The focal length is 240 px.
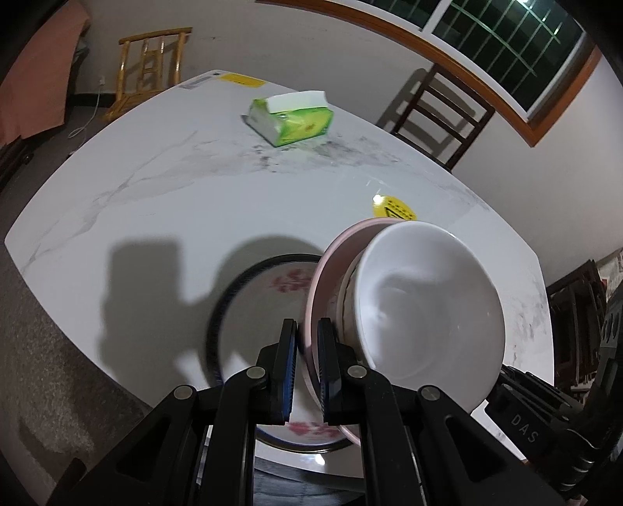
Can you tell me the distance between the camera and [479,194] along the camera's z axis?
110.8cm

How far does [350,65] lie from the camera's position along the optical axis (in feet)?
2.60

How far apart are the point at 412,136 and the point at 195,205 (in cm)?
114.2

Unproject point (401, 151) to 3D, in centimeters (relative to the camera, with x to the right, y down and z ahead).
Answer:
(22.8, -28.2, 52.2)

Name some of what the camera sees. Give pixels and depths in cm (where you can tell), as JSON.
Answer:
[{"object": "light wooden chair", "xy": [152, 62]}, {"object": "green tissue pack", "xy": [290, 116], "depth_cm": 34.5}, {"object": "white plate", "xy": [264, 304], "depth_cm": 22.1}, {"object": "white marble table", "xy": [175, 187], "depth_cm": 28.0}, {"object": "pink plate", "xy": [325, 272], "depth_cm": 13.0}]

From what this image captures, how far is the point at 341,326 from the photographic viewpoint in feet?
0.35

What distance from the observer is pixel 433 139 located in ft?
3.23

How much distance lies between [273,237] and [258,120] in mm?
237

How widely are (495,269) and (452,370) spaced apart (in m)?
0.46

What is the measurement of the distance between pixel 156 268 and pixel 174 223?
63mm

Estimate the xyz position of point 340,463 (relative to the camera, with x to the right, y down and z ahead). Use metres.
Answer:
(0.032, 0.209, 0.187)

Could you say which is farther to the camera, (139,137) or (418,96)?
(418,96)

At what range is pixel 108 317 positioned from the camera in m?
0.18

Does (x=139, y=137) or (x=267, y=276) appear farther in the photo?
(x=139, y=137)

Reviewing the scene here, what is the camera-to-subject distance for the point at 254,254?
27.2cm

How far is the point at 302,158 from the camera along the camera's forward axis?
0.38 m

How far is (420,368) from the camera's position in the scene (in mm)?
144

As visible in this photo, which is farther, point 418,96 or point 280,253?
point 418,96
